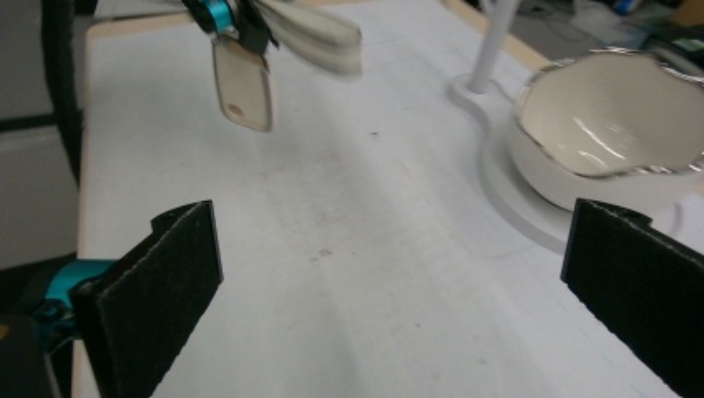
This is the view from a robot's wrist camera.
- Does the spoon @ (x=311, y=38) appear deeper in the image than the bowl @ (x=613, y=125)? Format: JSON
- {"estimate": false}
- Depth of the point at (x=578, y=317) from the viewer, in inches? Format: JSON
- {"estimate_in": 9.7}
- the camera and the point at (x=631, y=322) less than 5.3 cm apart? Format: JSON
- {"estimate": false}
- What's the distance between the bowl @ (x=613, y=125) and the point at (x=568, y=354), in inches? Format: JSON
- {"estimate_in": 7.6}
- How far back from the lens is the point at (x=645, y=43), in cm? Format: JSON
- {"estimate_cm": 127.0}
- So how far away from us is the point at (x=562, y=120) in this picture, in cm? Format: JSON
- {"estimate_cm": 30.5}
